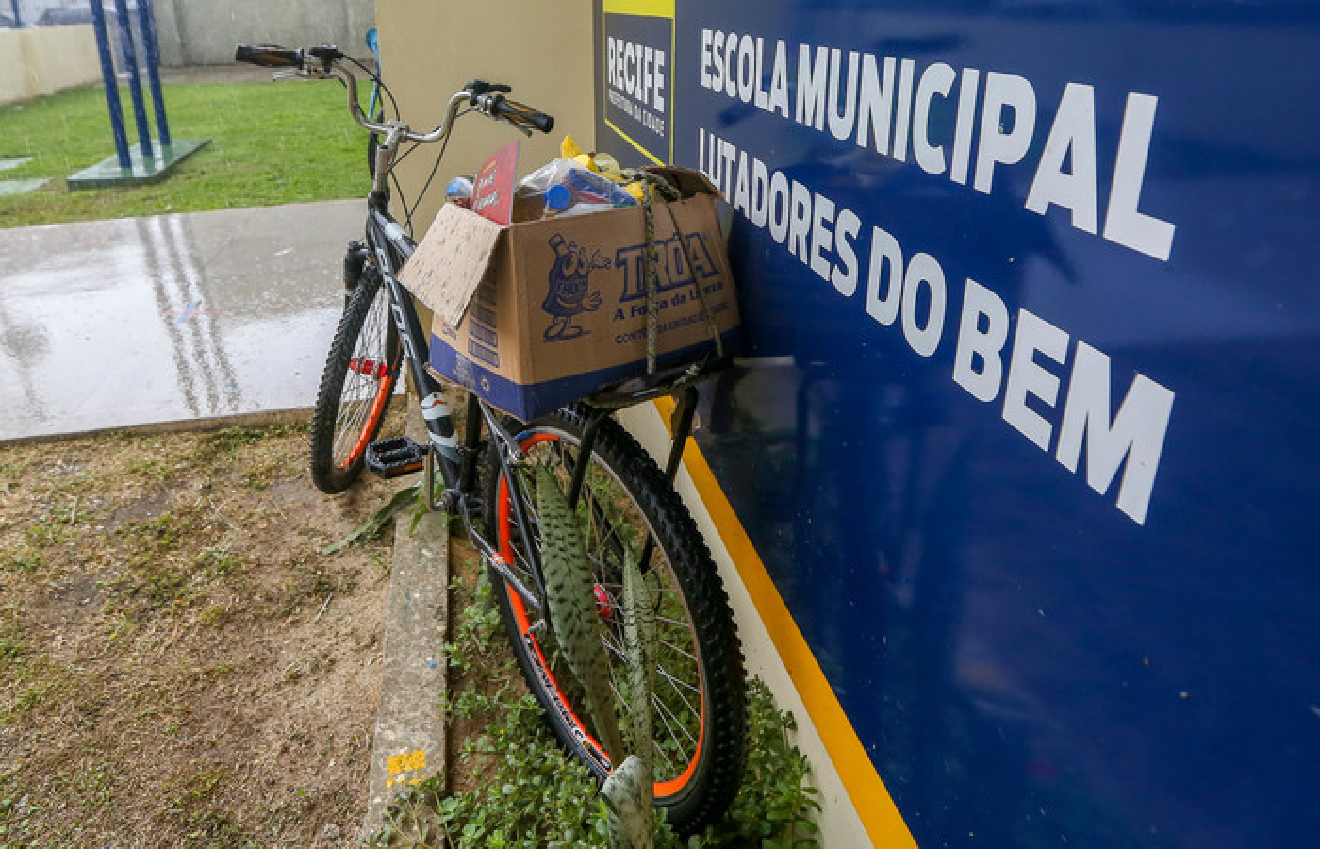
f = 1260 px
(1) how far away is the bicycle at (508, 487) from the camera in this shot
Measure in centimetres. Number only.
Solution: 193
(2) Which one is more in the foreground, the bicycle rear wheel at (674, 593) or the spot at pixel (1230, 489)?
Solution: spot at pixel (1230, 489)
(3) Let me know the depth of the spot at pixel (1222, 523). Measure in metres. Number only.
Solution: 0.99
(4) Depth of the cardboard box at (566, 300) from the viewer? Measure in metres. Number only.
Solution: 1.55
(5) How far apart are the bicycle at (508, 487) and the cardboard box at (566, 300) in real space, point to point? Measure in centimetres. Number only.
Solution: 47
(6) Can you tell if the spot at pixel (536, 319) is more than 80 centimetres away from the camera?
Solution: Yes
